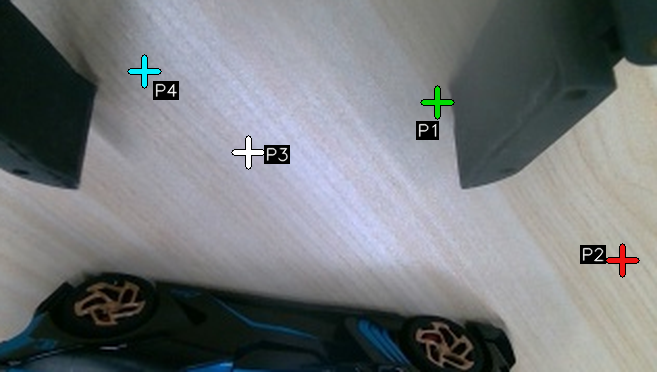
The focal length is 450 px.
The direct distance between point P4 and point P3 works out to 2.9 cm.
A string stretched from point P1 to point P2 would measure 7.3 cm.
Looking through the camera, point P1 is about 10.4 cm away.
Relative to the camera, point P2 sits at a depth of 12.8 cm.
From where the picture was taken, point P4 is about 9.8 cm away.
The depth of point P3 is 10.8 cm.
